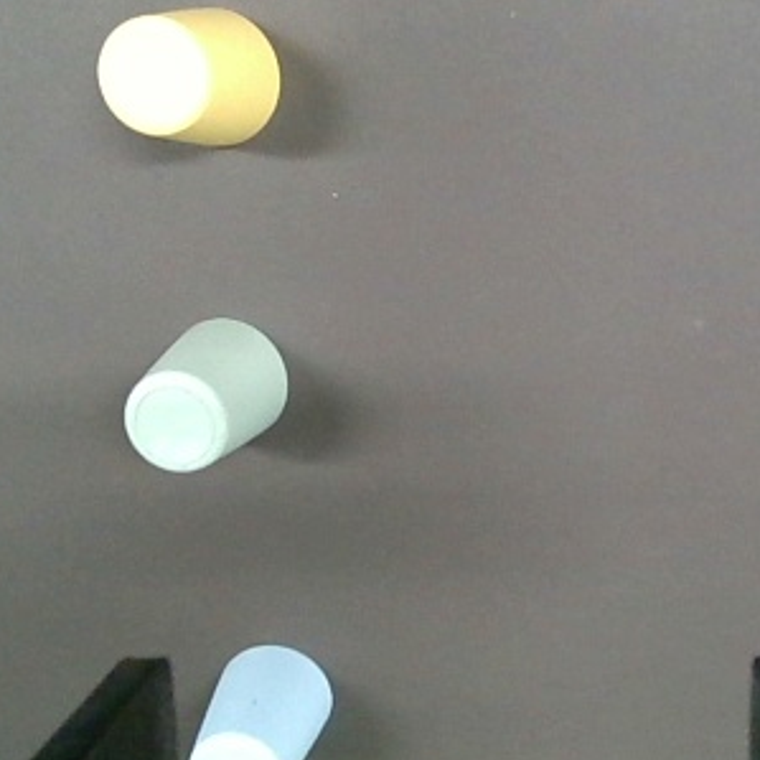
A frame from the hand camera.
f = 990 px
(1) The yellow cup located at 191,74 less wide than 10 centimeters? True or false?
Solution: true
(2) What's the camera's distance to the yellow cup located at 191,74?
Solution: 472 millimeters
